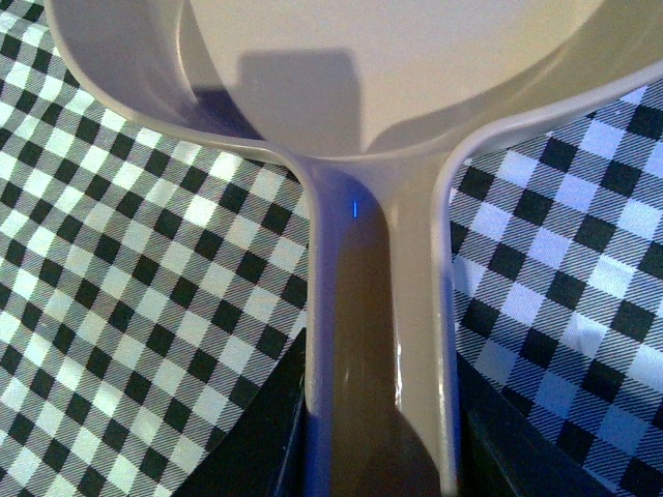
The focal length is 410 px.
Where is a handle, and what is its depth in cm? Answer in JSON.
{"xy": [380, 370], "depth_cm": 8.8}
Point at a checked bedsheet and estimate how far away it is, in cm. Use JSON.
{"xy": [152, 249], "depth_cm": 16.3}
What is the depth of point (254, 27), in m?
0.17
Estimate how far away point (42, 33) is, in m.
0.20
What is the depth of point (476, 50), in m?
0.14
